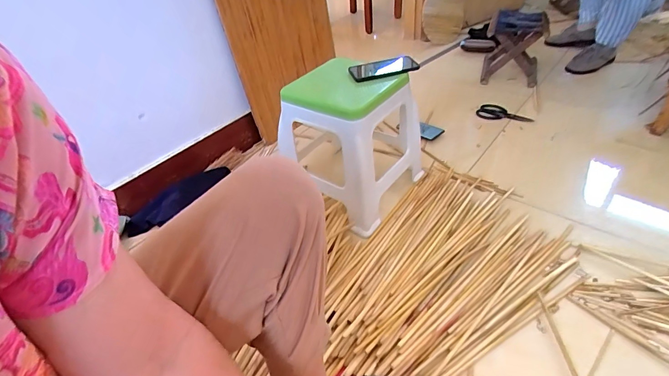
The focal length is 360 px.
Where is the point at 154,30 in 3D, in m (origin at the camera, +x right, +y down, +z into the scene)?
(-0.569, -0.497, 1.144)

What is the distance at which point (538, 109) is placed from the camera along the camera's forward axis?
1355mm

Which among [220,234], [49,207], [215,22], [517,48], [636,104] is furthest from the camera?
[517,48]

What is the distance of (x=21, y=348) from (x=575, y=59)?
6.099 ft

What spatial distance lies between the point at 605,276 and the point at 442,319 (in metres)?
0.371

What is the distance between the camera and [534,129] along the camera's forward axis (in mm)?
1262

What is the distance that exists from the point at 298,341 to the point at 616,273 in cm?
72.0

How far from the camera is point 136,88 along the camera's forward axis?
1.183 metres

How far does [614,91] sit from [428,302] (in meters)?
1.256

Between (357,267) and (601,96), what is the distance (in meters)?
1.276

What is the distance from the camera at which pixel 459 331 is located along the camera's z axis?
69.7 cm

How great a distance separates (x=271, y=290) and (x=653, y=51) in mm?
2036

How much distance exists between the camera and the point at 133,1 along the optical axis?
1.131 m

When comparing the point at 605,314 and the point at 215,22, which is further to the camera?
the point at 215,22

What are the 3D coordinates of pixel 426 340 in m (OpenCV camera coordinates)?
(0.175, 0.291, 0.691)

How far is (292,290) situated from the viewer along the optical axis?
413 mm

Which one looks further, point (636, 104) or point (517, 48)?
point (517, 48)

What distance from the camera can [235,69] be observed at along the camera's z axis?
113.6 cm

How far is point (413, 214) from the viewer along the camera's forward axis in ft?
3.118

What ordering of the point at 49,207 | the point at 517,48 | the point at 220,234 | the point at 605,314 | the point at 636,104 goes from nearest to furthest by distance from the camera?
the point at 49,207, the point at 220,234, the point at 605,314, the point at 636,104, the point at 517,48

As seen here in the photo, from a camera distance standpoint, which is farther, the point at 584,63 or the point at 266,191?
the point at 584,63

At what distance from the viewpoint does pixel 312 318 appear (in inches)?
17.09

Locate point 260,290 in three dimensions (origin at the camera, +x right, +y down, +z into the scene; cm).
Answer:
(-7.5, 10.3, 36.5)
